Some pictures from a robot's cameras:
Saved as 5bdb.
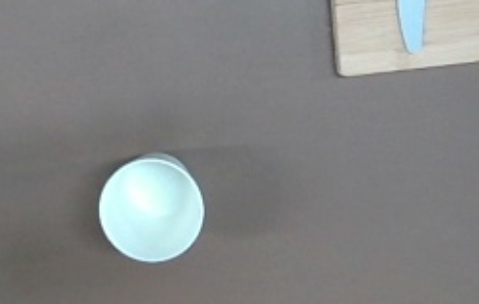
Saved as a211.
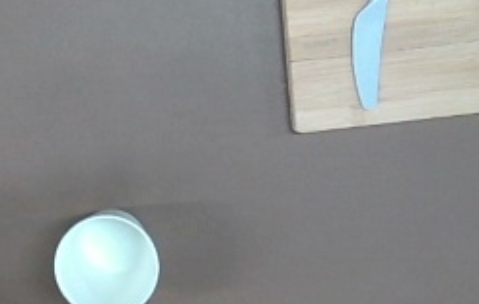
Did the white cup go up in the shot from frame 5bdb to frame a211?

No

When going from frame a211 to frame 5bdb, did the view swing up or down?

Down

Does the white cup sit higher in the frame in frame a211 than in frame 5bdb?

No

